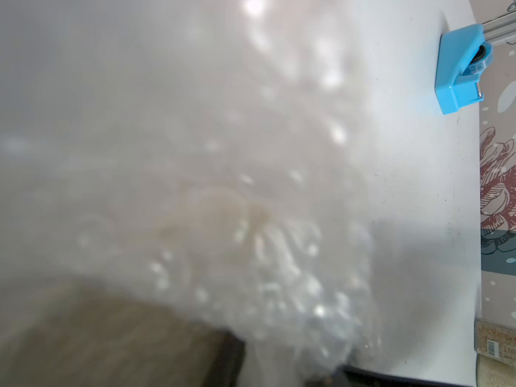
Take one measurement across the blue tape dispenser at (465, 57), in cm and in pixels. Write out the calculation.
True size ≈ 10.1 cm
Edge pixels: (459, 108), (469, 25)
Size in the image = sqrt((469 - 459)^2 + (108 - 25)^2) = 84 px
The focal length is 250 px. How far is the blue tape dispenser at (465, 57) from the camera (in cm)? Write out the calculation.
Depth = focal length * true size / size in the image = 250 * 10.1 / 84 = 30.1 cm
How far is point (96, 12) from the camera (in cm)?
6.7
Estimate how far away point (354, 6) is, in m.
0.166
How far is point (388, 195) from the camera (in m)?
0.197
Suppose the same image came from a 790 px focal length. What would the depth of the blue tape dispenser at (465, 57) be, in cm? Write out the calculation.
Depth = focal length * true size / size in the image = 790 * 10.1 / 84 = 95.0 cm
